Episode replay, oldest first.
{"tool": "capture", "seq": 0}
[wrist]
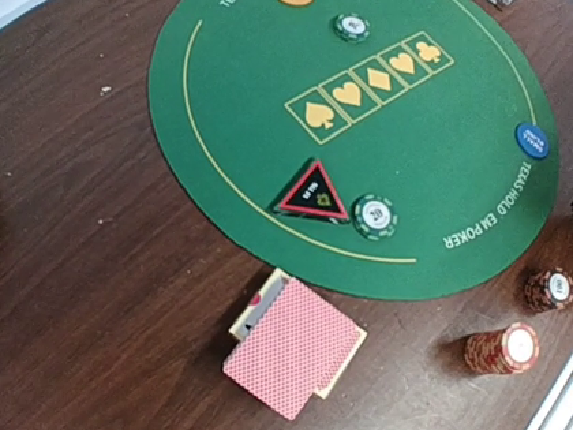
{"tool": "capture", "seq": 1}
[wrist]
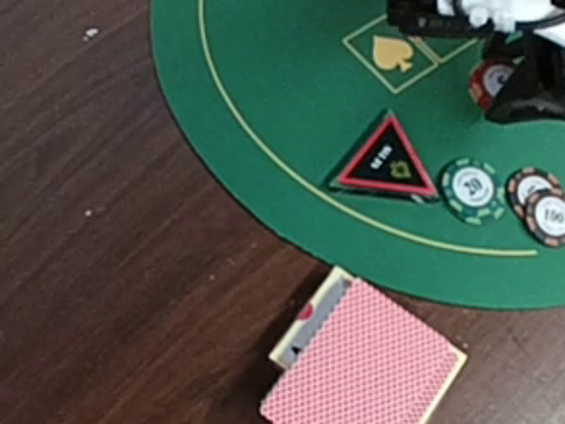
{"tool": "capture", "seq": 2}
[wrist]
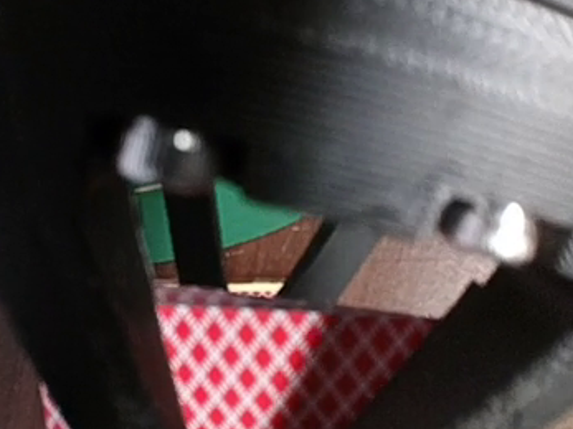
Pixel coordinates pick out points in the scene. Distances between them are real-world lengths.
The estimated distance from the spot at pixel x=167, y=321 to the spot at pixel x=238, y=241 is 20 centimeters.
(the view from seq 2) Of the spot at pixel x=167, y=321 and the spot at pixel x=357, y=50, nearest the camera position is the spot at pixel x=357, y=50.
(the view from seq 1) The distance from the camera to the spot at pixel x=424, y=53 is 45 centimeters.
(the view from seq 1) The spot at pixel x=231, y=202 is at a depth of 40 centimeters.
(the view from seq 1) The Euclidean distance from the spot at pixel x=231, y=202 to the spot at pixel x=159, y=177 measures 5 centimeters.
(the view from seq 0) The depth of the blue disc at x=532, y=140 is 49 centimeters.
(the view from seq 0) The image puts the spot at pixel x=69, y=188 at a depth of 38 centimeters.
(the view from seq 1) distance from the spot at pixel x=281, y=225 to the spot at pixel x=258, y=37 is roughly 14 centimeters
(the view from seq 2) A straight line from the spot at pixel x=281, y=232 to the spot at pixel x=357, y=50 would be 23 centimeters long.
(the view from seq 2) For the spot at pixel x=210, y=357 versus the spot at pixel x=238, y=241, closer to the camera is the spot at pixel x=210, y=357.
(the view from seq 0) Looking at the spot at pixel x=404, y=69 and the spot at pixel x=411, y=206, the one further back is the spot at pixel x=404, y=69.
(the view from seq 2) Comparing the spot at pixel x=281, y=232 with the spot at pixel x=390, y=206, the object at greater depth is the spot at pixel x=281, y=232.
